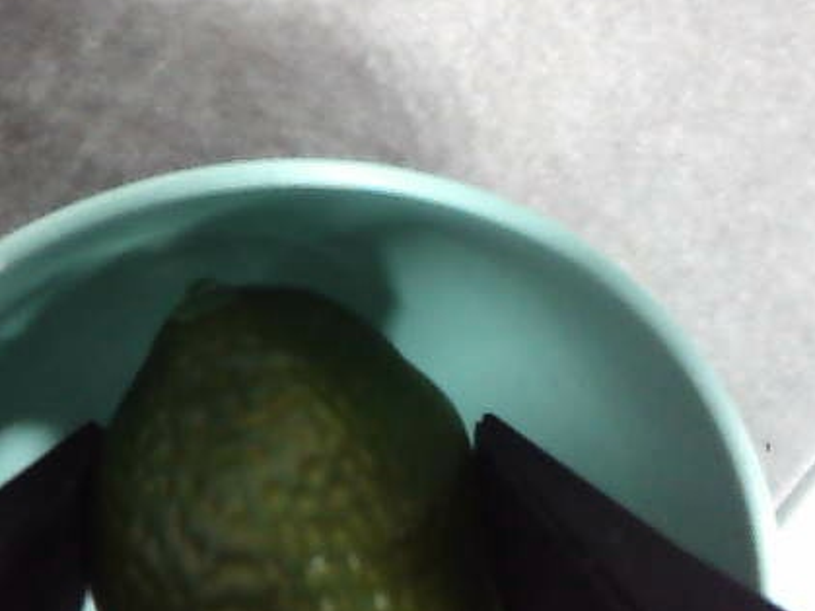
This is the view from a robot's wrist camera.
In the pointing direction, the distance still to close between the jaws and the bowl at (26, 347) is 0.014 meters.
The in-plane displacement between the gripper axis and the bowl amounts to 0.041 meters to the left and 0.008 meters up.
